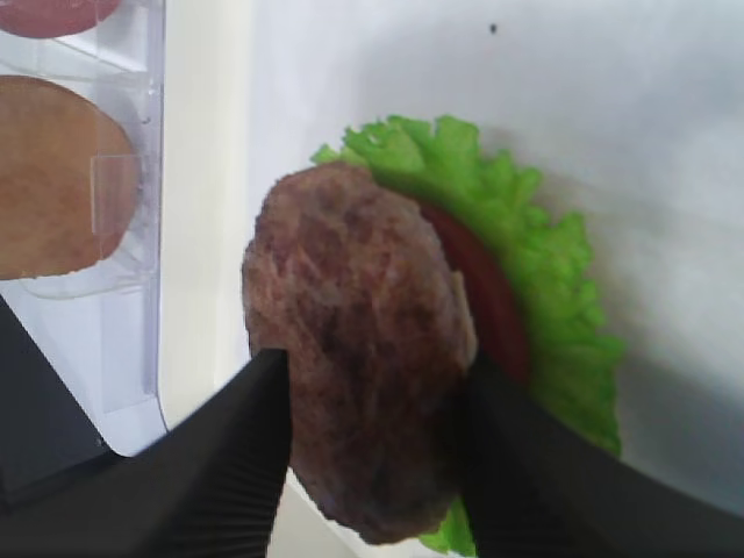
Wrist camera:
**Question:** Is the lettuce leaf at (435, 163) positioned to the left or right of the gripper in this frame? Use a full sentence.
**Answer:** To grasp the lettuce leaf at (435, 163), the jaws have to slide right.

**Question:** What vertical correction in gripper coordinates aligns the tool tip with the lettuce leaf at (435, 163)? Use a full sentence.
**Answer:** The up/down move of the end effector in its own frame that lines it up with the lettuce leaf at (435, 163) is 40 mm up.

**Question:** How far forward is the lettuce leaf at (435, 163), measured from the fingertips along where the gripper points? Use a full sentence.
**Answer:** Along the tool axis, the lettuce leaf at (435, 163) sits beyond the tool tip by 29 mm.

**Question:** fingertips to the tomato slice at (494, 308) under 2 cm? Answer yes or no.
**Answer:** no

